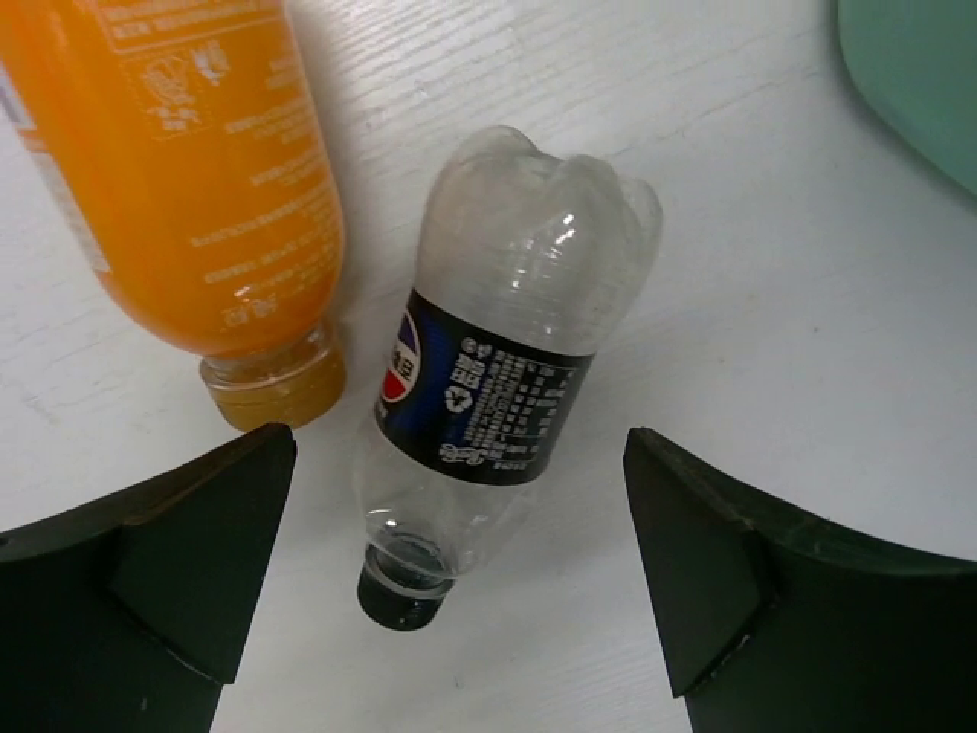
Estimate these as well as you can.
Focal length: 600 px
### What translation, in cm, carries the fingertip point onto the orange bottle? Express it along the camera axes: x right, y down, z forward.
(-5.5, -6.6, -3.6)

